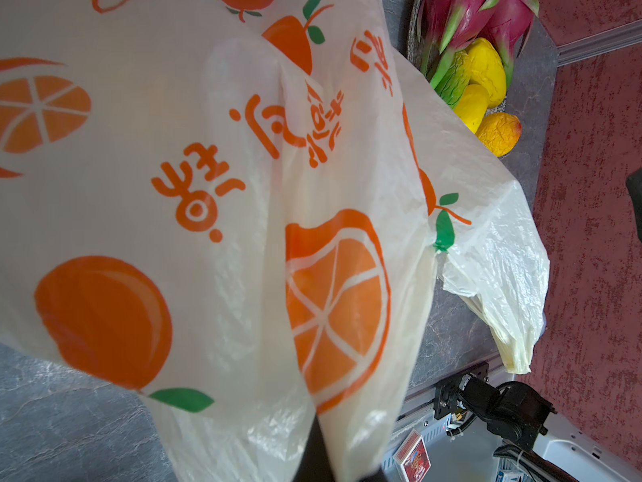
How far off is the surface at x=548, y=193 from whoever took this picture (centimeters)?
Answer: 69.6 cm
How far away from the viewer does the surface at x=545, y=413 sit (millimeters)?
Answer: 423 mm
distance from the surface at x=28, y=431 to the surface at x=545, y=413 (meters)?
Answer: 0.637 m
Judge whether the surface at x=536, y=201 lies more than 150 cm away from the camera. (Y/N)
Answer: N
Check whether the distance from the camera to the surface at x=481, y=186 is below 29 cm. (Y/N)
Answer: Y
